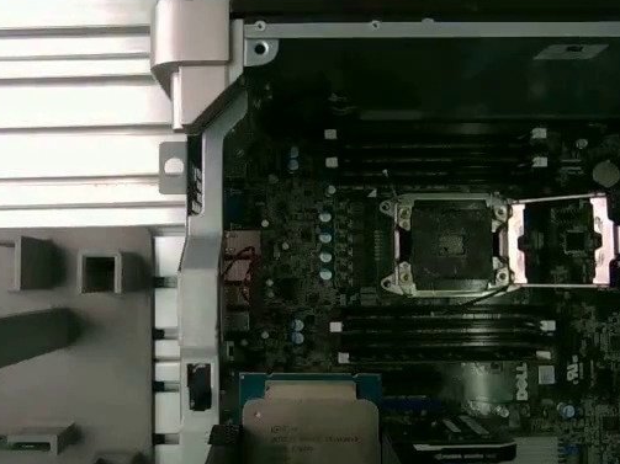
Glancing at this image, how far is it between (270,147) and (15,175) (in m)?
0.202

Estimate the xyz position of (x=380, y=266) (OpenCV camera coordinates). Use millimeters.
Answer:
(50, 25, 357)

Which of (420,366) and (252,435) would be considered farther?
(420,366)

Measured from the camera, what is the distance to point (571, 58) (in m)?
0.253

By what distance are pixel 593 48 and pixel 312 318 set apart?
0.746 feet

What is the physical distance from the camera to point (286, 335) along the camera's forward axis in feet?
1.145

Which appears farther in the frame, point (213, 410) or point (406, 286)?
point (406, 286)

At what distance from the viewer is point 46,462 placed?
345 mm

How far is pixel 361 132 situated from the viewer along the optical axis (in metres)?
0.361

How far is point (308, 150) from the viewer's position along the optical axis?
1.180 feet

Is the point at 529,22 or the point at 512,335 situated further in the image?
the point at 512,335

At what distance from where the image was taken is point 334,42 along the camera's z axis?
0.222 meters

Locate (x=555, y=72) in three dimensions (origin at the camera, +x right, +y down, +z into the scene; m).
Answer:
(0.132, -0.087, 0.274)

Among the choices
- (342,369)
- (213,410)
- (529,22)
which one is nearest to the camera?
(213,410)

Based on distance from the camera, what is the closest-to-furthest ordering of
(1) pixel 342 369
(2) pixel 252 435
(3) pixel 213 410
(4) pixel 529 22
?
1. (2) pixel 252 435
2. (3) pixel 213 410
3. (4) pixel 529 22
4. (1) pixel 342 369

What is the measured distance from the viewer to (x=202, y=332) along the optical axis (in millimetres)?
200

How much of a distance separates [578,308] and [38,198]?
416 mm

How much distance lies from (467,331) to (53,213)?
0.326 m

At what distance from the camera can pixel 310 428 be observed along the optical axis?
0.487 feet

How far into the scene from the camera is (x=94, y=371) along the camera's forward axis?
0.354 metres

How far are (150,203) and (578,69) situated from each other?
0.961ft

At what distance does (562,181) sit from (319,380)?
0.968 feet

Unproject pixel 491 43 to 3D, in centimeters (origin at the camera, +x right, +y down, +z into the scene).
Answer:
(8.1, -8.5, 22.7)
